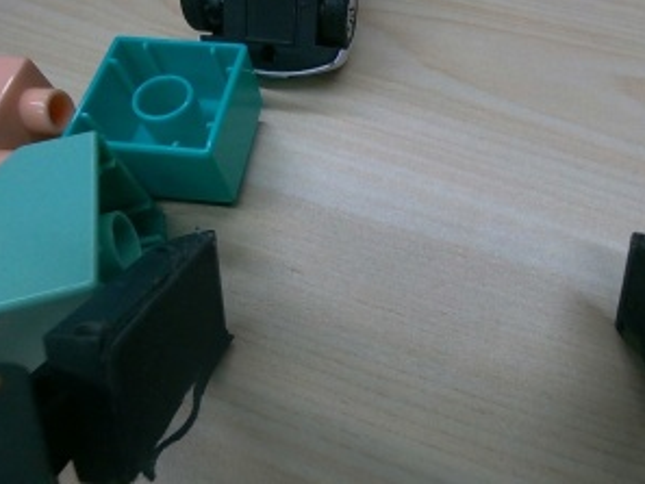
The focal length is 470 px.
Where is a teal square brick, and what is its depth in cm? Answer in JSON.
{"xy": [174, 120], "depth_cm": 10.1}
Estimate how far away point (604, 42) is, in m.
0.142
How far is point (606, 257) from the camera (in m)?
0.108
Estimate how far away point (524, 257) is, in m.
0.108
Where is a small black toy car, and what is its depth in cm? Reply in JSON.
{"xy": [274, 5], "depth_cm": 11.7}
